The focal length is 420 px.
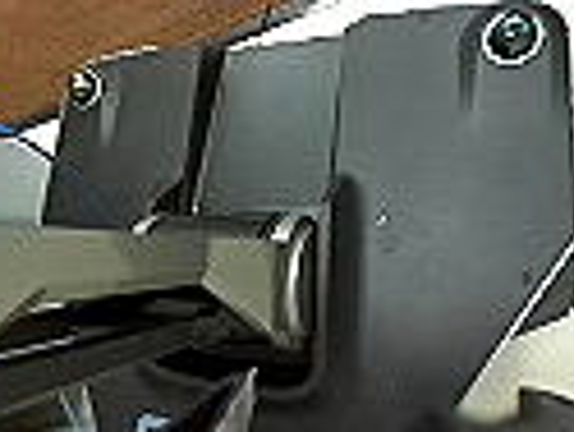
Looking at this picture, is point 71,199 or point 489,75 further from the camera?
point 71,199

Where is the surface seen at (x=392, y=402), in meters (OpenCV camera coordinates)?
(0.095, 0.166, 0.364)

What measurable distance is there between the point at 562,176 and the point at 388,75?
19.8 cm

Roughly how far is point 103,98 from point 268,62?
236 mm

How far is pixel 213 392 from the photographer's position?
0.399ft

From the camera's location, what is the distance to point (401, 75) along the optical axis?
428mm

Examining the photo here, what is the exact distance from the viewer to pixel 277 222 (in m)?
0.376

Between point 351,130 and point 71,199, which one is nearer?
point 351,130

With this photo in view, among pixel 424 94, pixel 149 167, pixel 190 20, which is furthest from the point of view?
pixel 190 20

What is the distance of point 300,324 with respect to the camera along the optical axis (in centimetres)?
36.5

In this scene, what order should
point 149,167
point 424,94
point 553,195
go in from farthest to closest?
1. point 149,167
2. point 424,94
3. point 553,195

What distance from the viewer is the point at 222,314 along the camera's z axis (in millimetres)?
312

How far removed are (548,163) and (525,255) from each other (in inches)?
3.53

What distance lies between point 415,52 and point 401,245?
0.205 metres

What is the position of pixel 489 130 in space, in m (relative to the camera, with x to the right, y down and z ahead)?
(0.197, -0.083, 0.389)

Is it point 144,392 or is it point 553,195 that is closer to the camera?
point 553,195

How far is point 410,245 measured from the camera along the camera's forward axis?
1.279 ft

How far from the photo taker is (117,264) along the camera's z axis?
223mm

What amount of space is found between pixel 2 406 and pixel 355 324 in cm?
27.3

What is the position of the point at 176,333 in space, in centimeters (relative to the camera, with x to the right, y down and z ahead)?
(-7.2, 7.7, 28.0)

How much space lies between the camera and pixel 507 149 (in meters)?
0.381

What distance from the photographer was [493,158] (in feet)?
1.260

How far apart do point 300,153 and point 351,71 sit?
0.110 metres
